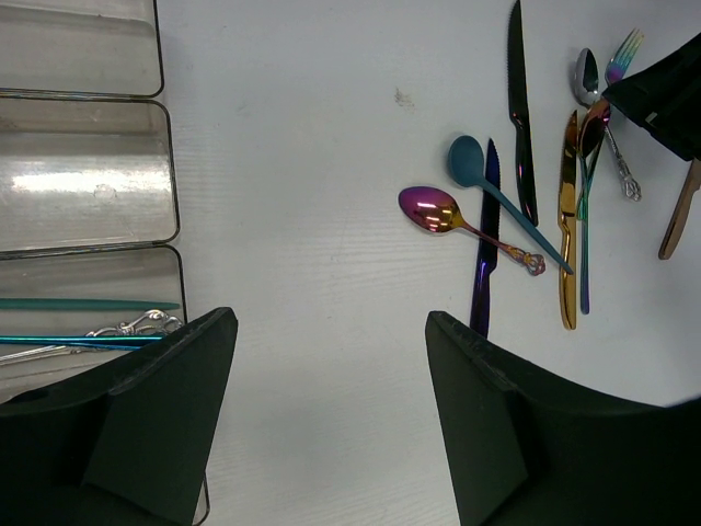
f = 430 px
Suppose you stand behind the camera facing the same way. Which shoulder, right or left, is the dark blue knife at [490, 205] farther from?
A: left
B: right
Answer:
A: left
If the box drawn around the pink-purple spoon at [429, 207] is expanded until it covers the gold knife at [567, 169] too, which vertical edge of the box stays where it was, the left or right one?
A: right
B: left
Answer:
B: left
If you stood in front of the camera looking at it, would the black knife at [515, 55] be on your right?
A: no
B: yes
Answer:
A: no
